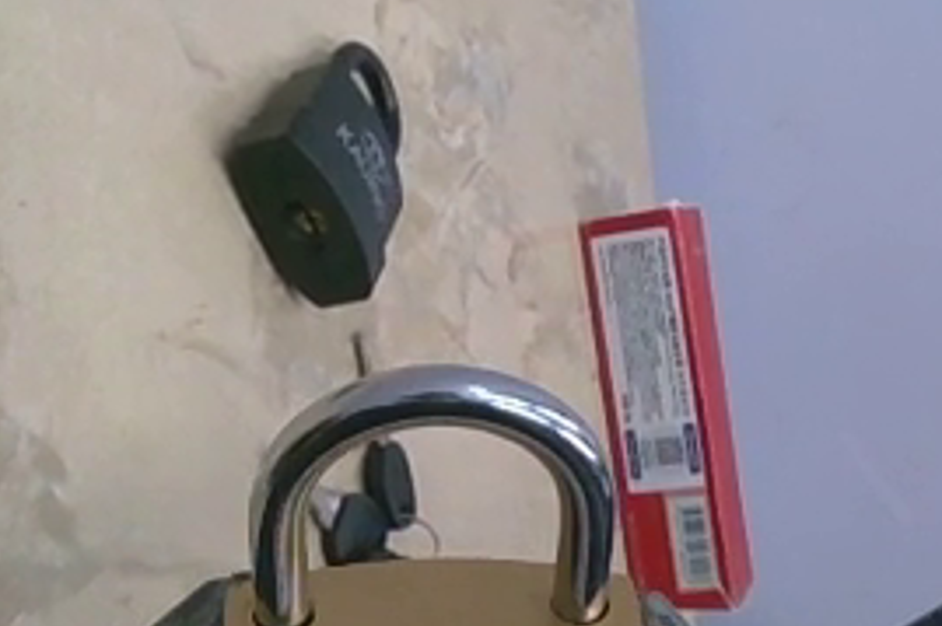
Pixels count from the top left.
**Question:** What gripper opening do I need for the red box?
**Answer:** 5.6 centimeters

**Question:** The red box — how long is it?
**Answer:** 18.6 centimeters

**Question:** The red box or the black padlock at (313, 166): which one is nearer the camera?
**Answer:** the black padlock

